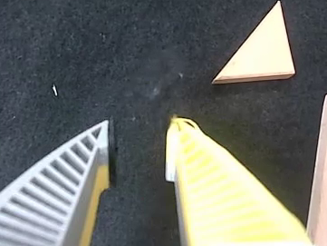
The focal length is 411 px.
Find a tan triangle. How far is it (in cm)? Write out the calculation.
Location: (257, 56)
Edge pixels: (244, 41), (289, 77)
Span in pixels = √((289 − 244)² + (77 − 41)²) = 58 px
Actual span ≈ 2.4 cm
Distance = focal length × actual span ÷ span in pixels = 411 × 2.4 ÷ 58 = 17.0 cm
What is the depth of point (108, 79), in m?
0.176
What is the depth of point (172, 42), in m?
0.183
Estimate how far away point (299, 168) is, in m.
0.169
